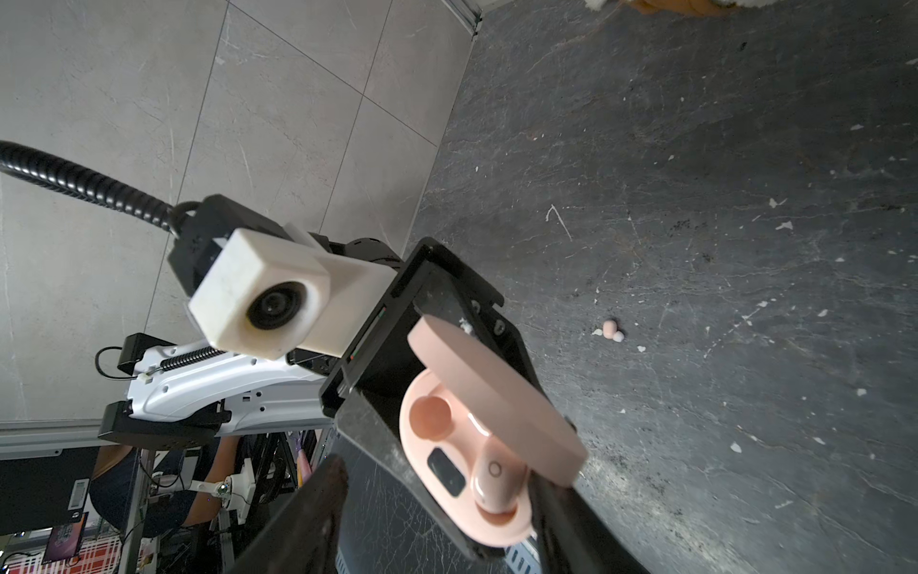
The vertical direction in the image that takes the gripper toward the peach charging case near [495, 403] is up.
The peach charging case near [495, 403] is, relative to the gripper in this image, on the right.
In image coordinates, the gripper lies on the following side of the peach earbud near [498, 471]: left.
